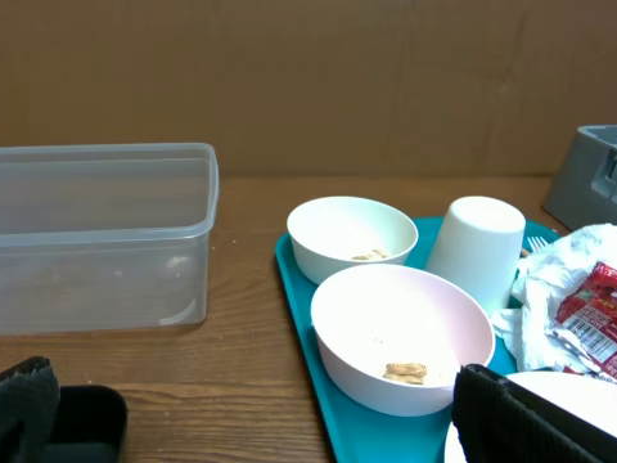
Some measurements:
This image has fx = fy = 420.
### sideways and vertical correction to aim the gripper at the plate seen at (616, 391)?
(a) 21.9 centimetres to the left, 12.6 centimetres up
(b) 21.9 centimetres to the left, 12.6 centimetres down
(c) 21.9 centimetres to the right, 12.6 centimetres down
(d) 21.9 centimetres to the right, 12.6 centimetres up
c

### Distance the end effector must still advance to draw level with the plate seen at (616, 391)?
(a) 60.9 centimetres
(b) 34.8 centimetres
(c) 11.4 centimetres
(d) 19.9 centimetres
c

